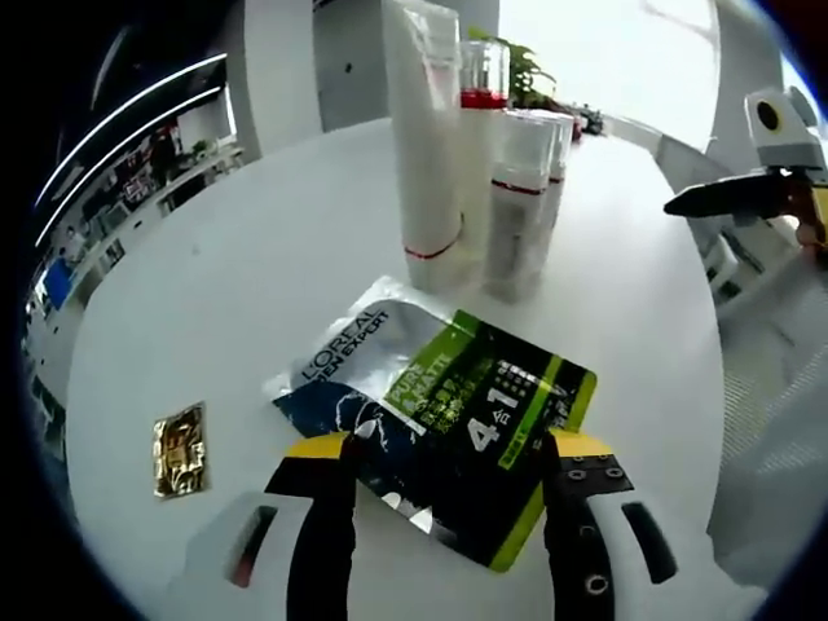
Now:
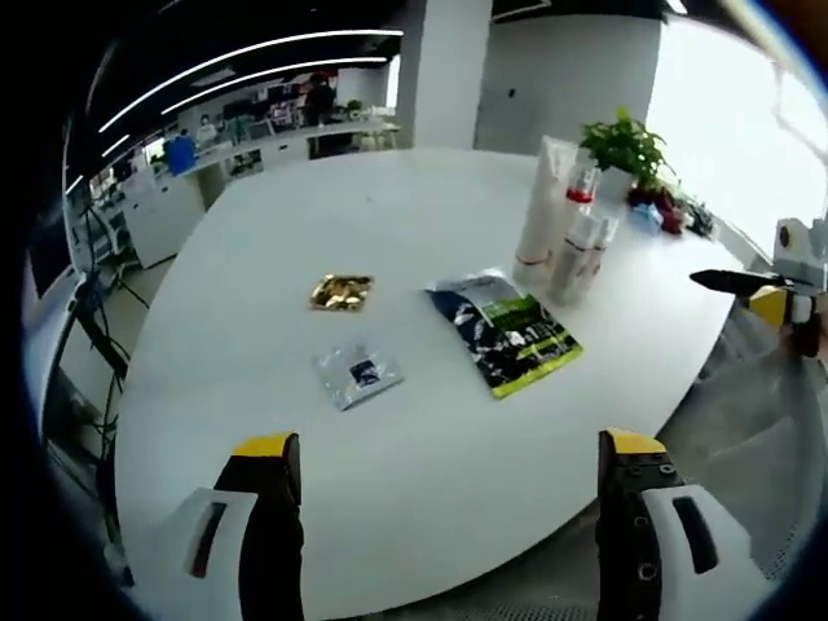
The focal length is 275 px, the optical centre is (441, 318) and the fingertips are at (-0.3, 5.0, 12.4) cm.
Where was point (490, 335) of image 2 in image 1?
[429, 458]
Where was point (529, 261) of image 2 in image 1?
[432, 252]
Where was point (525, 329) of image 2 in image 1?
[488, 398]
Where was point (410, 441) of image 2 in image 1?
out of view
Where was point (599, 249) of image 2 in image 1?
[557, 181]
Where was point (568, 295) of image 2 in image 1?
[524, 281]
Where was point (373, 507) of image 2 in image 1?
out of view
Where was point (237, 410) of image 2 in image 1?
out of view
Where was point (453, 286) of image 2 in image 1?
[317, 365]
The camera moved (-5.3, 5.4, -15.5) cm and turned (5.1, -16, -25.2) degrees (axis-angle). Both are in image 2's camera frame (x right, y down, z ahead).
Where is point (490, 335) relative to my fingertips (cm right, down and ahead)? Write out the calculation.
Match in image 1: (429, 458)
Lens distortion: small
Corrected for the turn = (429, 458) rotated by (-5.1, 16, 25.2) degrees = (438, 486)
Shift in y = 486 − 335 = 151 px
Pixels from centre = 486 − 318 = 168 px
Depth = (focal length × move down − pixels from centre × move ahead) / shift = (275 × 5.4 − 168 × (-15.5)) / 151 = (1485 − (-2604)) / 151 = 4089 / 151 = 27.1 cm
Right of the camera ≈ 5.0 cm
Down from the camera ≈ 1.7 cm
From the fingertips = (right, down, depth) − fingertips = (5.0, 1.7, 27.1) − (-0.3, 5.0, 12.4) = (5.3, -3.3, 14.7) cm
Between the fingers? no
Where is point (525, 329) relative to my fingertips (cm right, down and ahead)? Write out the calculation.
Match in image 1: (488, 398)
Lens distortion: small
Corrected for the turn = (488, 398) rotated by (-5.1, 16, 25.2) degrees = (523, 463)
Shift in y = 463 − 329 = 134 px
Pixels from centre = 463 − 318 = 145 px
Depth = (focal length × move down − pixels from centre × move ahead) / shift = (275 × 5.4 − 145 × (-15.5)) / 134 = (1485 − (-2247.5)) / 134 = 3732.5 / 134 = 27.9 cm
Right of the camera ≈ 8.9 cm
Down from the camera ≈ 1.1 cm
From the fingertips = (right, down, depth) − fingertips = (8.9, 1.1, 27.9) − (-0.3, 5.0, 12.4) = (9.2, -3.9, 15.5) cm
Between the fingers? no
